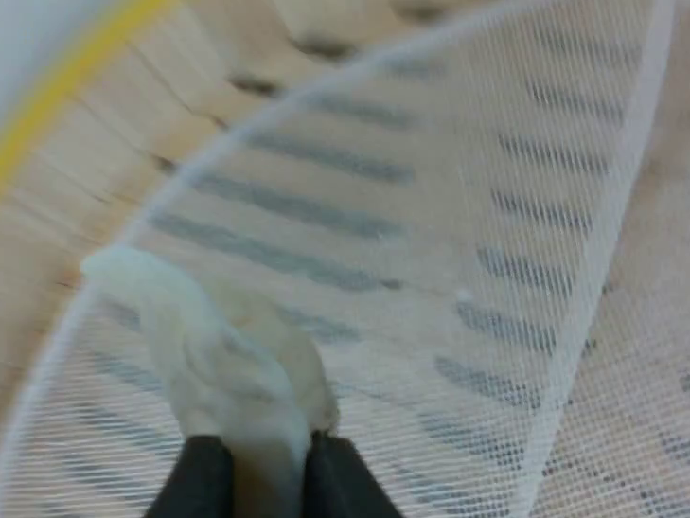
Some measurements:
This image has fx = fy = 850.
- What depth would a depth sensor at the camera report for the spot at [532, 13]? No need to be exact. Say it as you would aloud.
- eight inches
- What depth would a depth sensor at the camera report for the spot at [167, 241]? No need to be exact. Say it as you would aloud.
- nine inches
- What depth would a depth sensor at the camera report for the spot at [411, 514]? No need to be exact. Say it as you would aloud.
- eight inches
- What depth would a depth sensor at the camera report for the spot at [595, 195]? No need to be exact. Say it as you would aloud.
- eight inches
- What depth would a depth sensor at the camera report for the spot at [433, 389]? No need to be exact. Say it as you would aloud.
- eight inches
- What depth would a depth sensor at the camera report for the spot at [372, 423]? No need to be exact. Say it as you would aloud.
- eight inches
